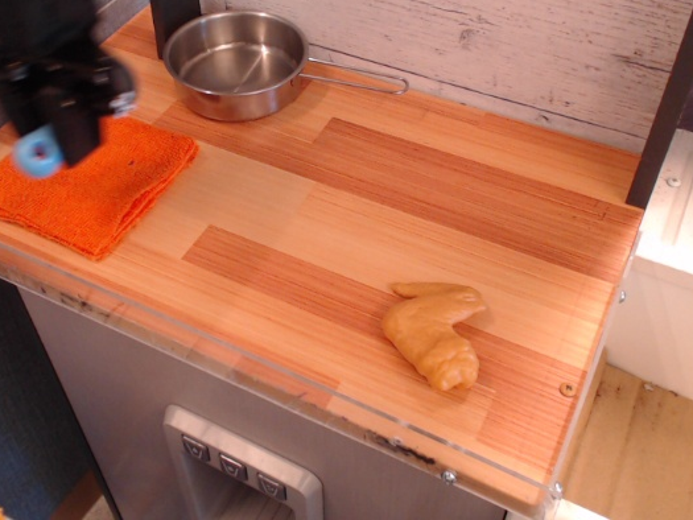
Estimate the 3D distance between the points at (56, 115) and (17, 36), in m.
0.041
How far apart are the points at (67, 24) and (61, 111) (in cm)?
4.3
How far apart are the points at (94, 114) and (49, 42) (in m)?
0.047
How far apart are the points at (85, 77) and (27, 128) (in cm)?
5.3
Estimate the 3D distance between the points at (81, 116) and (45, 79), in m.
0.025
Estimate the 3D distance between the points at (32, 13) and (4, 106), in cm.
6.4
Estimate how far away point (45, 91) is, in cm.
38.7
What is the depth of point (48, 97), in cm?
38.9
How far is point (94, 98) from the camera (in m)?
0.386
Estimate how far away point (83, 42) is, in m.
0.388
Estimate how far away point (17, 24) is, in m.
0.373
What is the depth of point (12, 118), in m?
0.417
